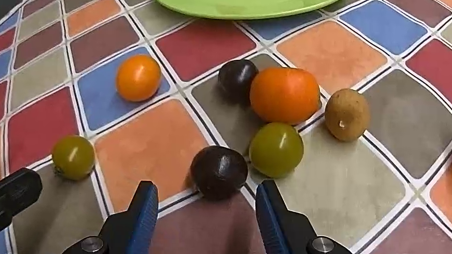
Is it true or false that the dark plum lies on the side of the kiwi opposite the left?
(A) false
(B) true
(A)
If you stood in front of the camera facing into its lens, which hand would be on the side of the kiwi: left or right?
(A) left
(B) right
(A)
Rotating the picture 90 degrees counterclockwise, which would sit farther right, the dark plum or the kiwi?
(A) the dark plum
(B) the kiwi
(A)
